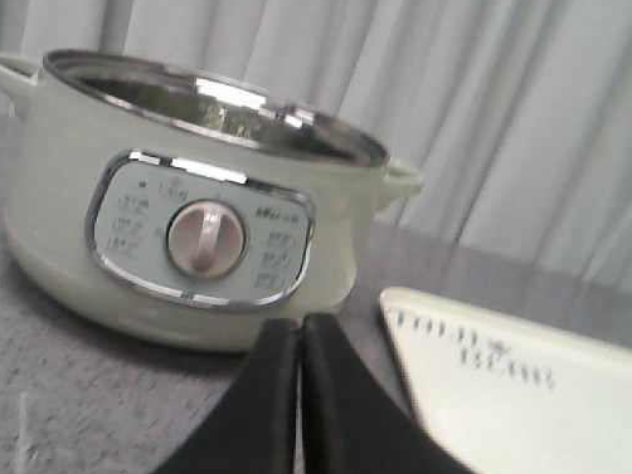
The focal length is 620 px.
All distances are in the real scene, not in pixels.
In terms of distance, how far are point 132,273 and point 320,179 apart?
113mm

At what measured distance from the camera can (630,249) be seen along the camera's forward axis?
2.795 ft

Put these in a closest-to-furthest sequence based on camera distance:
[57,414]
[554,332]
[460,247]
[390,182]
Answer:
1. [57,414]
2. [390,182]
3. [554,332]
4. [460,247]

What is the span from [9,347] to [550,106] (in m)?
0.67

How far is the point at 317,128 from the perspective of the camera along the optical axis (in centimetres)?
51.2

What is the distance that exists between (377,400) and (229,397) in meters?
0.02

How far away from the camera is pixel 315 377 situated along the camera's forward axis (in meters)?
0.09

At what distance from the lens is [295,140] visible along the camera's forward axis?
0.52 meters

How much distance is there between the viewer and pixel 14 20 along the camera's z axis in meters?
0.70

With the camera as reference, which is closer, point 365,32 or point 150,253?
point 150,253

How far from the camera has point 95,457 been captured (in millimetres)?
280

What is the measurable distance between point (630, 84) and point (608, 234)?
0.20m

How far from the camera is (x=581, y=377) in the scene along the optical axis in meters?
0.52

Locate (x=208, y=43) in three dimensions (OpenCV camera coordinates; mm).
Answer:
(-130, -234, 735)

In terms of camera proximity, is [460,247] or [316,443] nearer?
[316,443]

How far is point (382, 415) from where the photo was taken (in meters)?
0.08

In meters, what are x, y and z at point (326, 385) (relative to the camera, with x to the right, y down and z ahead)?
(0.001, 0.021, 0.091)

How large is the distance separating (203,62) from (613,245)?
1.923ft

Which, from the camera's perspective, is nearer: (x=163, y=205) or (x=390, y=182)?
(x=163, y=205)

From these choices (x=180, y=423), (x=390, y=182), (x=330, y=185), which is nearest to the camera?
(x=180, y=423)

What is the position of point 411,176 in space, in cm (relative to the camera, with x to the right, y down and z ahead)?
(7.2, -4.6, 47.5)

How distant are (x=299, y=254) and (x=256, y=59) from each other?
17.30 inches

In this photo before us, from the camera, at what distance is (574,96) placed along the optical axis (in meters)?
0.77
